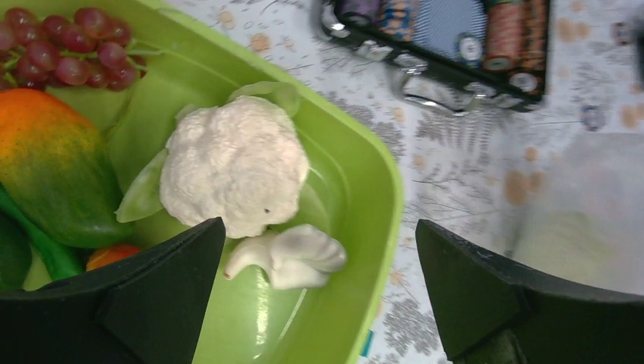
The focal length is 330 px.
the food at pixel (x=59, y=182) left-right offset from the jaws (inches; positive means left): +6.6
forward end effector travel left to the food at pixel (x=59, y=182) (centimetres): 5.3
